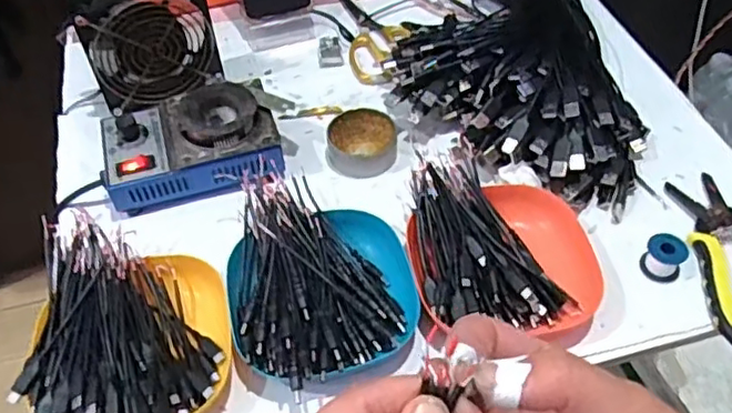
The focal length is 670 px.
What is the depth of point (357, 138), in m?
0.614
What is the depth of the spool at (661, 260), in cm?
53.0
